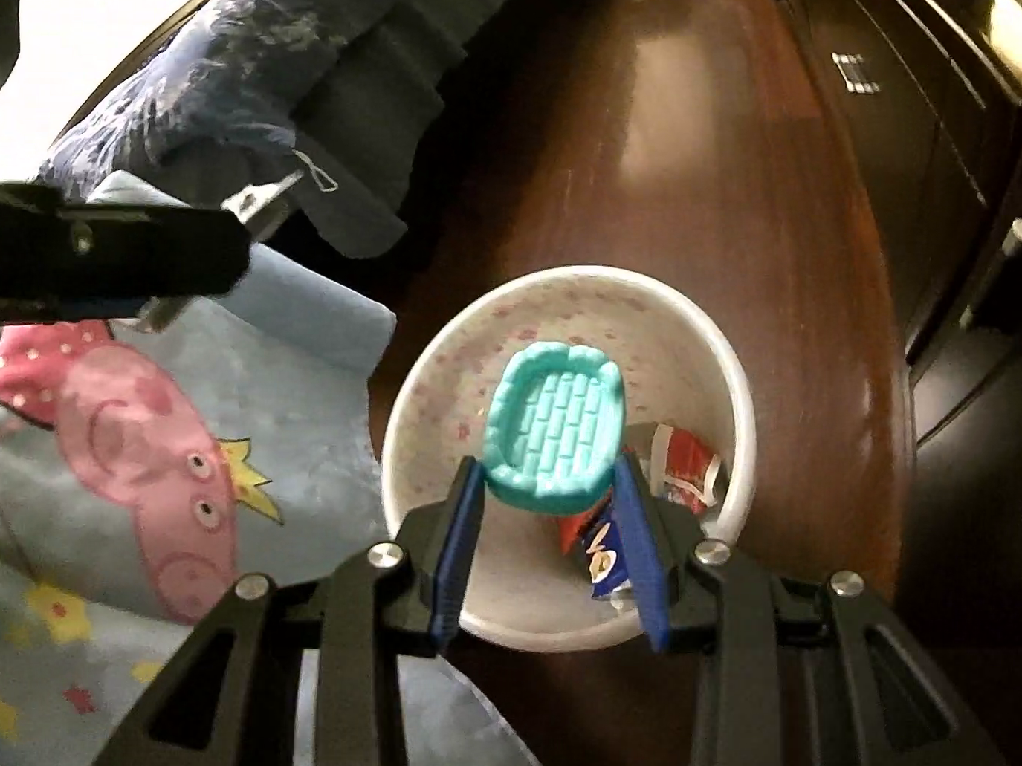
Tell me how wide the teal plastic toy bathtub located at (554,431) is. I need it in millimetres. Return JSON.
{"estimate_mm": 40}
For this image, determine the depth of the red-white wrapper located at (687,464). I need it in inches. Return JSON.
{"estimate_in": 16}
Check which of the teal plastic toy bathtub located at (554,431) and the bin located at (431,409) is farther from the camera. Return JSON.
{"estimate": "bin"}
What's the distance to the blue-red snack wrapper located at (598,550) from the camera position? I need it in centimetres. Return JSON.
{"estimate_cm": 35}
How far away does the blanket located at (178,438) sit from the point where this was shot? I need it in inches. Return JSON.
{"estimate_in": 7}
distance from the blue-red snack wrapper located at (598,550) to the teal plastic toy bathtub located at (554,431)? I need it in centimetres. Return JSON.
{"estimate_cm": 26}
